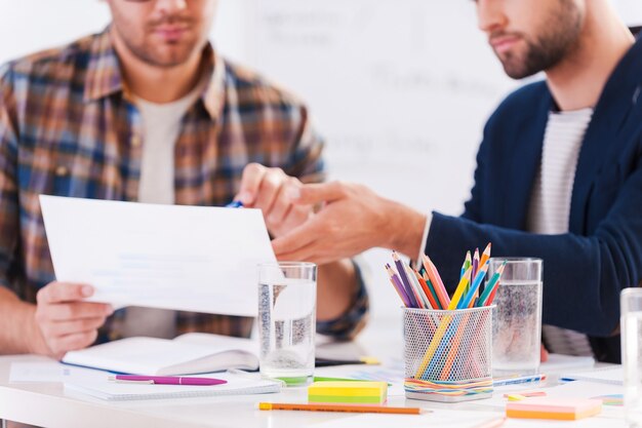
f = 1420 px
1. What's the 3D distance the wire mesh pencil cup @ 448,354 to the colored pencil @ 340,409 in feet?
0.5 feet
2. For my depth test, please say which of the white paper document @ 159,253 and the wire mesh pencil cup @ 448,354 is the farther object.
The white paper document
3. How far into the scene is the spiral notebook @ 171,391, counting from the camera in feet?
5.0 feet
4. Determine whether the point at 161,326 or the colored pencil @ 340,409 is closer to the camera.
The colored pencil @ 340,409
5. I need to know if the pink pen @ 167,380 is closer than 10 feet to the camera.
Yes
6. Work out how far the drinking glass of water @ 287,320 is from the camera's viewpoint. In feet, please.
5.2 feet
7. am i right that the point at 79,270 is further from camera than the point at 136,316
No
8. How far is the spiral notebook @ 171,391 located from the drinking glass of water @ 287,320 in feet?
0.5 feet
